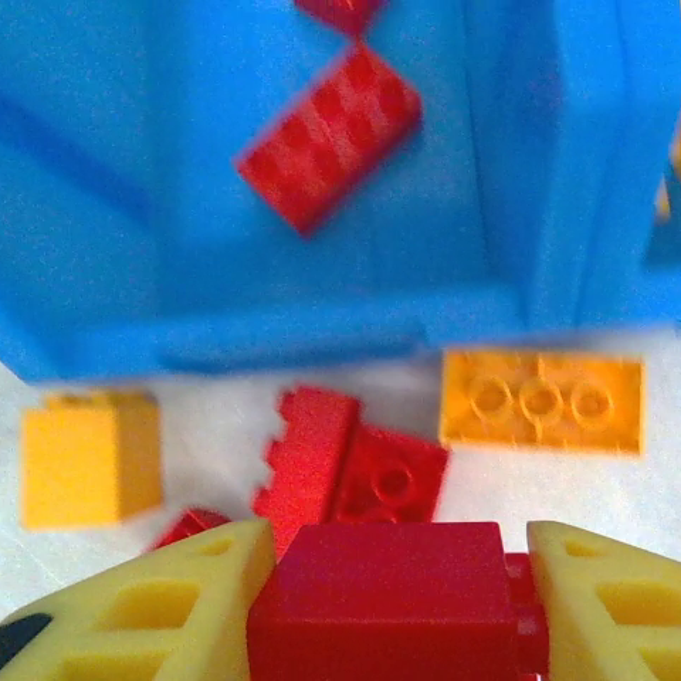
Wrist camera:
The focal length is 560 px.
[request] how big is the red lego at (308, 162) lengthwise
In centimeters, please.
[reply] 6.3
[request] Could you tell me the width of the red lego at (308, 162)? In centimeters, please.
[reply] 3.3
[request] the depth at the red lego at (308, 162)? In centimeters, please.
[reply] 19.1
